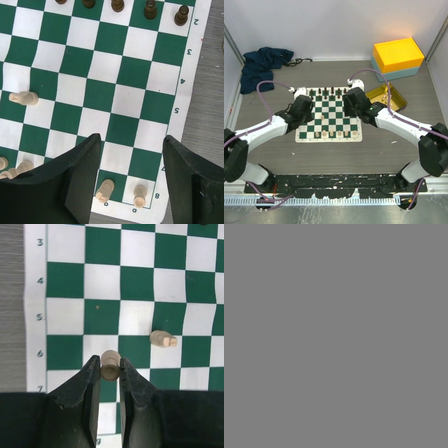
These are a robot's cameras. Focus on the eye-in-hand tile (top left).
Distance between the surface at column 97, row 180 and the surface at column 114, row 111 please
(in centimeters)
9.2 centimeters
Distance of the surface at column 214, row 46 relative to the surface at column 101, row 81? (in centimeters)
14.5 centimeters
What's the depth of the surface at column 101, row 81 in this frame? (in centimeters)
25.7 centimeters
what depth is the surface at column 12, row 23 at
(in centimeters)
27.5 centimeters
